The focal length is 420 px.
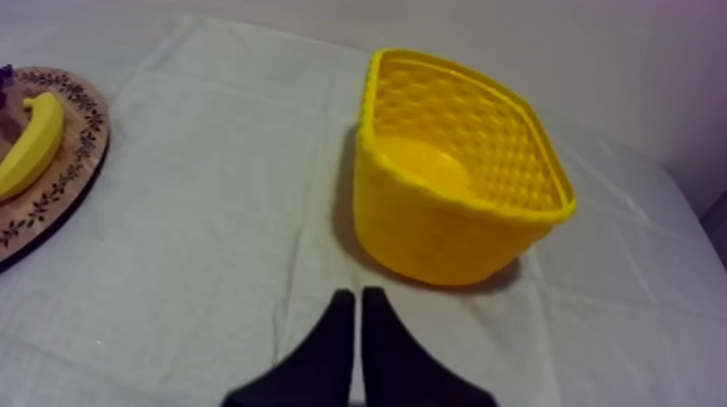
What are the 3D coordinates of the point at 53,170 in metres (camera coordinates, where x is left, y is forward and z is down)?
(0.282, 0.289, -0.030)

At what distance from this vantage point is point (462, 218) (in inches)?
10.60

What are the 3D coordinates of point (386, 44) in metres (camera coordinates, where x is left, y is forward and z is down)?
(-0.018, 0.611, -0.245)

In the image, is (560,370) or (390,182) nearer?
(390,182)

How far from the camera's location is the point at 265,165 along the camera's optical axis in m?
0.386

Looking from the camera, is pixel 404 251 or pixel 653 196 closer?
pixel 404 251

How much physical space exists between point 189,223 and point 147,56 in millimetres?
292

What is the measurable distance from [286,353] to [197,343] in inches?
2.36

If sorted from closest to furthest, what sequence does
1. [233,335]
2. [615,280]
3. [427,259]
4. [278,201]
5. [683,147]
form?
[233,335] → [427,259] → [278,201] → [615,280] → [683,147]

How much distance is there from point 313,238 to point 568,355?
0.245 metres

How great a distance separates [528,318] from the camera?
34.4cm

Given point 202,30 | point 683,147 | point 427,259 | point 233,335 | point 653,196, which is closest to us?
point 233,335

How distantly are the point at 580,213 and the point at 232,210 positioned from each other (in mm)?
406

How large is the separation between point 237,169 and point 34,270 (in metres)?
0.204

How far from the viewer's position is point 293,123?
1.456 ft

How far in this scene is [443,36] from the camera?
0.601 meters

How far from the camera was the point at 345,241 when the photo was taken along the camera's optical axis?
34.9 centimetres

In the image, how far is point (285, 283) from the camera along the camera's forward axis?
30.4 cm

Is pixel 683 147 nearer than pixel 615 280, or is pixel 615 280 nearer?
pixel 615 280

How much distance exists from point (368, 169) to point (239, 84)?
0.275 meters

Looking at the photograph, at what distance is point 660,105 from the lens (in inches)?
25.40

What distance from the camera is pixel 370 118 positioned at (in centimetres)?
28.9

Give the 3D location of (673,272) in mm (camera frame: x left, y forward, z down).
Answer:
(-407, 464, 92)
